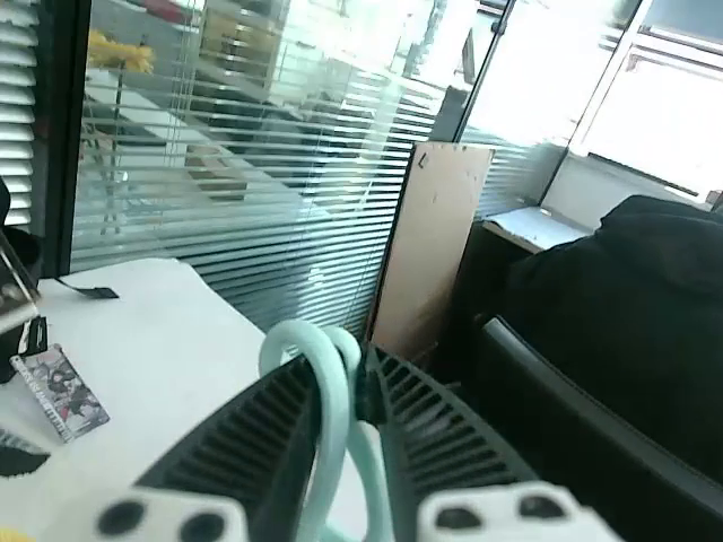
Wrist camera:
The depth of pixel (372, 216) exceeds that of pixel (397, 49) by 21.9 centimetres.
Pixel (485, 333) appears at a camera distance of 57.3 centimetres.
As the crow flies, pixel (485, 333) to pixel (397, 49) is 72.5 centimetres.
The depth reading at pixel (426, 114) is 124.3 centimetres.
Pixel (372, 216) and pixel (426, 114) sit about 28.0 centimetres from each other.
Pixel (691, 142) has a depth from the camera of 177.3 centimetres.
